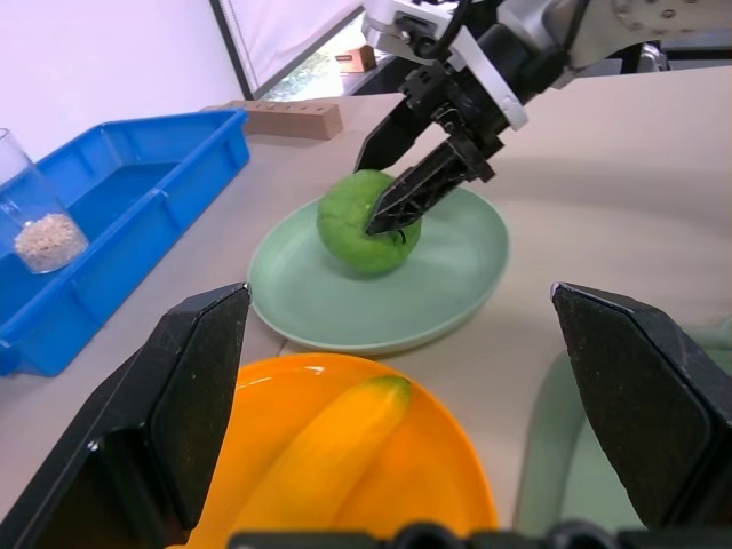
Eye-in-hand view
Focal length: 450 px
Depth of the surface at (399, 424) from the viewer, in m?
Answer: It's roughly 0.230 meters from the lens.
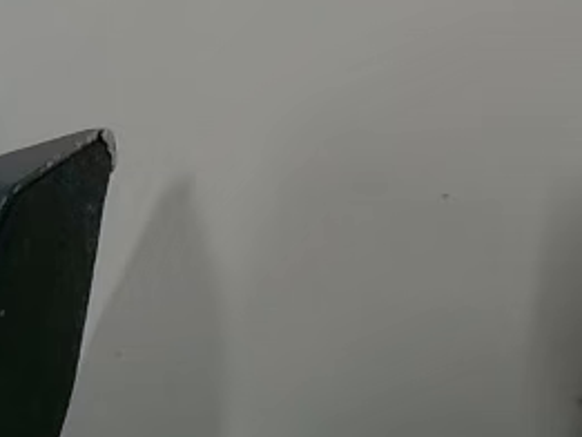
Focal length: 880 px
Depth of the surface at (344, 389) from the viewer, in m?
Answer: It's roughly 0.106 meters from the lens.
